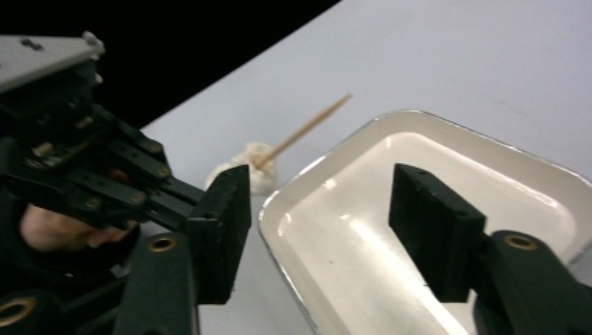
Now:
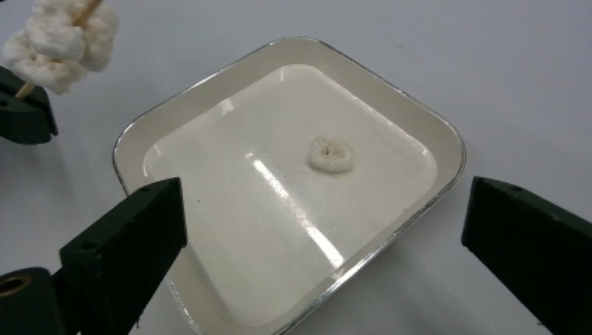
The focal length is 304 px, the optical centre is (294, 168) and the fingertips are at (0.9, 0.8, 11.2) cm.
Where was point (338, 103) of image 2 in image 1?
[448, 165]
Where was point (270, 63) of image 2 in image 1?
[376, 135]
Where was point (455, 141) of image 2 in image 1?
[590, 192]
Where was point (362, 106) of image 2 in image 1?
[475, 166]
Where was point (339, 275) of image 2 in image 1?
out of view
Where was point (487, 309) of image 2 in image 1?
out of view
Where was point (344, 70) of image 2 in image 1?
[449, 134]
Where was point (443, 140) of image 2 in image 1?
[576, 192]
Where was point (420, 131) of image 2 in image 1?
[546, 185]
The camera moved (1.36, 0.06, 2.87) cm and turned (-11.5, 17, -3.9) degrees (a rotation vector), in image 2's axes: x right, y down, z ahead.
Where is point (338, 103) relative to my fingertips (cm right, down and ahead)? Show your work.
In image 1: (448, 165)
Lens distortion: small, but the shift is too small to rely on once the turn is undone
Depth ≈ 19.1 cm
Right of the camera = (x - centre x) · depth / focal length = (338 - 294) · 19.1 / 304 = 2.8 cm
Down from the camera = (y - centre y) · depth / focal length = (103 - 168) · 19.1 / 304 = -4.1 cm
Offset = (right, down, depth) - fingertips = (2.8, -4.1, 19.1) - (0.9, 0.8, 11.2) = (1.9, -4.9, 7.9) cm
Would closing now pinch that exact spot? no
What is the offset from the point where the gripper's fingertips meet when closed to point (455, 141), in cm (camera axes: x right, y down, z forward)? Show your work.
In image 1: (590, 192)
Lens distortion: small
Without the rotation = (590, 192) rotated by (11.5, -17, 3.9) degrees = (450, 145)
Shift in x = 450 - 455 = -5 px, too small to triangulate
Depth ≈ 14.4 cm
Right of the camera = (x - centre x) · depth / focal length = (455 - 294) · 14.4 / 304 = 7.6 cm
Down from the camera = (y - centre y) · depth / focal length = (141 - 168) · 14.4 / 304 = -1.3 cm
Offset = (right, down, depth) - fingertips = (7.6, -1.3, 14.4) - (0.9, 0.8, 11.2) = (6.7, -2.1, 3.2) cm
Would closing now pinch that exact spot? no
